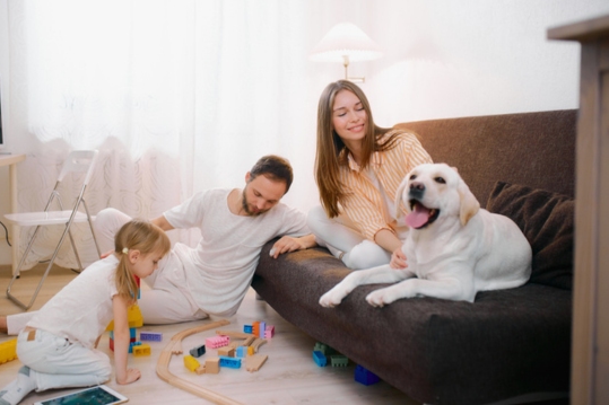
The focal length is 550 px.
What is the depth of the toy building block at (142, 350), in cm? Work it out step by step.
Opposite edges: (132, 351), (150, 349)
True span: about 6.8 cm
Apparent span = sqrt((150 - 132)^2 + (351 - 349)^2) = 18 px
Distance = focal length * true span / apparent span = 550 * 6.8 / 18 = 207.8 cm
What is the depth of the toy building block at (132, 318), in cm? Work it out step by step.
Opposite edges: (105, 329), (142, 314)
True span: about 16.1 cm
Apparent span = sqrt((142 - 105)^2 + (329 - 314)^2) = 40 px
Distance = focal length * true span / apparent span = 550 * 16.1 / 40 = 221.4 cm
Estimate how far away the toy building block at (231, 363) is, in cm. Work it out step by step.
Opposite edges: (219, 361), (241, 364)
True span: about 7.7 cm
Apparent span = sqrt((241 - 219)^2 + (364 - 361)^2) = 22 px
Distance = focal length * true span / apparent span = 550 * 7.7 / 22 = 192.5 cm
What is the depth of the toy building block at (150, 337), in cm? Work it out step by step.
Opposite edges: (139, 336), (162, 336)
True span: about 9.0 cm
Apparent span = 162 - 139 = 23 px
Distance = focal length * true span / apparent span = 550 * 9.0 / 23 = 215.2 cm
